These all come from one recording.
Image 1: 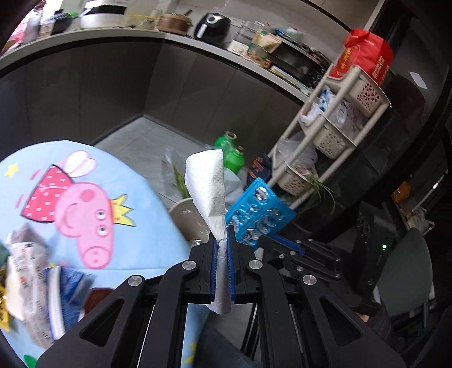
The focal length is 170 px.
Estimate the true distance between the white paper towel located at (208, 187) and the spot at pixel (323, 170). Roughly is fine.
88 cm
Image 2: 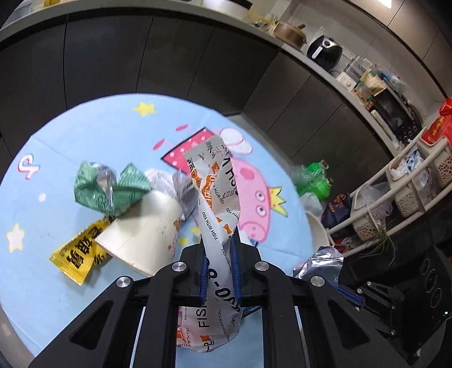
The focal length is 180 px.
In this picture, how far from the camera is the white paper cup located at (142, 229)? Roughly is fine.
15 cm
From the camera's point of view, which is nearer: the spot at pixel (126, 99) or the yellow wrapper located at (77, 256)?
the yellow wrapper located at (77, 256)
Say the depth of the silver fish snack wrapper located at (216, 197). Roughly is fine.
10 cm
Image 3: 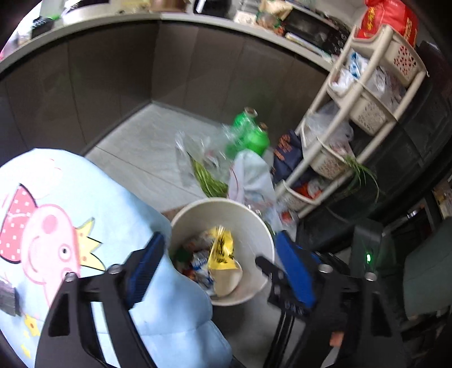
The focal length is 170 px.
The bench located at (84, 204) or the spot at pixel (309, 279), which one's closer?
the spot at pixel (309, 279)
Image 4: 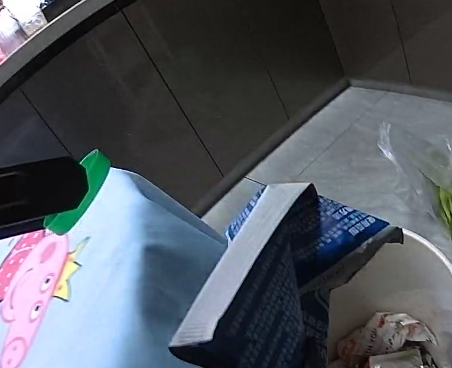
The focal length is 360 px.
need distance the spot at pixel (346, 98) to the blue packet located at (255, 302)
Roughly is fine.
146 cm
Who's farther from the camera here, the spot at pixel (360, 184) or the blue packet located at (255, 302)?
the spot at pixel (360, 184)
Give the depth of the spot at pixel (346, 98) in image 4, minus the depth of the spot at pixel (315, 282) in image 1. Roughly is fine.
136 cm
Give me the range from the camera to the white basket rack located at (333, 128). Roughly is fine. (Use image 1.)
57 cm
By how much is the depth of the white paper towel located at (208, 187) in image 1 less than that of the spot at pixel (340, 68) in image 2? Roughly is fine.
98 cm
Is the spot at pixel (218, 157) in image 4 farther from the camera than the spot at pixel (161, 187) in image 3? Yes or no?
yes
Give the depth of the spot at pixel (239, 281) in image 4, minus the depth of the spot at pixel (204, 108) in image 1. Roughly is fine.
-112 cm
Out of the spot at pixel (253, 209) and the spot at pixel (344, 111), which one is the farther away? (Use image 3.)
the spot at pixel (253, 209)
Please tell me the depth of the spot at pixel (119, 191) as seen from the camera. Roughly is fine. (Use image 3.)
19 cm
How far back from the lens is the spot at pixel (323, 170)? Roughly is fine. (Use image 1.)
80 cm
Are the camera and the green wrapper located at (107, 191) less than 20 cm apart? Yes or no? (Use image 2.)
yes
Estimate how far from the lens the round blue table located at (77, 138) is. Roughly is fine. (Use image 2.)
22 cm
